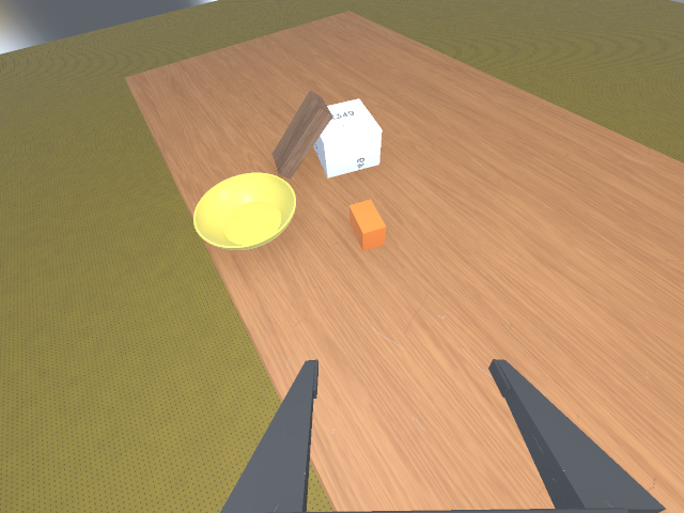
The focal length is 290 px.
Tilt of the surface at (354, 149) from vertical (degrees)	0
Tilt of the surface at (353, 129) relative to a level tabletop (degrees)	0
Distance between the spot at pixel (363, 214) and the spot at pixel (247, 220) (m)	0.134
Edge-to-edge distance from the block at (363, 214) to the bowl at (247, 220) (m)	0.056
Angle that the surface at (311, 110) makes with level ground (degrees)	48
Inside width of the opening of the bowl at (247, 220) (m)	0.103
